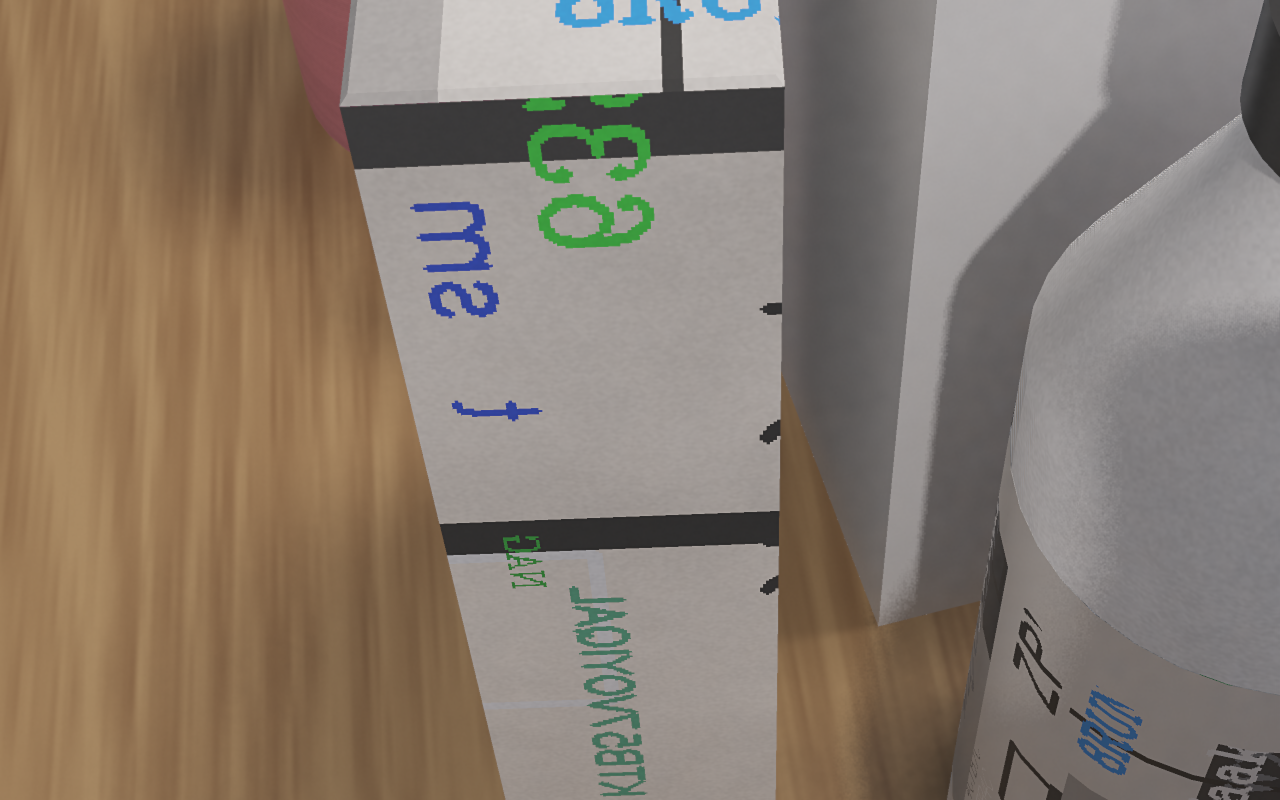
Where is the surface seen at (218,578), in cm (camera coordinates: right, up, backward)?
(-7.5, -3.2, -35.1)

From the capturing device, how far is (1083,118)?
24.8cm

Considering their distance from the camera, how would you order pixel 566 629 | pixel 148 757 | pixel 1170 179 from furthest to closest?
pixel 148 757 > pixel 566 629 > pixel 1170 179

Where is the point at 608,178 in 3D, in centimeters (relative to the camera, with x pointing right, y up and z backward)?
(-0.3, 2.1, -18.5)

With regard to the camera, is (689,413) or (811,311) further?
(811,311)

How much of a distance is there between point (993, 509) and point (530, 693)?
0.301 ft

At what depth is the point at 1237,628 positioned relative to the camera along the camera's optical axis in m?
0.205

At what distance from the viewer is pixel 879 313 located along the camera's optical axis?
287 millimetres

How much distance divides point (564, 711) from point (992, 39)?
0.106m

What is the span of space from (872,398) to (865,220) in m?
0.034

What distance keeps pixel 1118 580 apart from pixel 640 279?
62 mm

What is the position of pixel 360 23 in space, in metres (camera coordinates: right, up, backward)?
(-0.026, 0.035, -0.182)

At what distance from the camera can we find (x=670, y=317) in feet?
0.660

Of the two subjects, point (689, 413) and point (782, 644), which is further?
point (782, 644)

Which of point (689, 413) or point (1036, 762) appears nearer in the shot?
point (689, 413)

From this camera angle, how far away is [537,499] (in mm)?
228

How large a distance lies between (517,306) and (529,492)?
3.4cm

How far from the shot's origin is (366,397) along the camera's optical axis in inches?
14.73

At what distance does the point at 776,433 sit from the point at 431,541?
0.484ft

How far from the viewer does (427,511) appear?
35.8 cm

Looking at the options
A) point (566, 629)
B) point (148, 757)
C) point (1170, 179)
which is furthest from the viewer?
point (148, 757)

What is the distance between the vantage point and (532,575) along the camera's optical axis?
9.48 inches

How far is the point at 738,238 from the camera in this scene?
192 mm
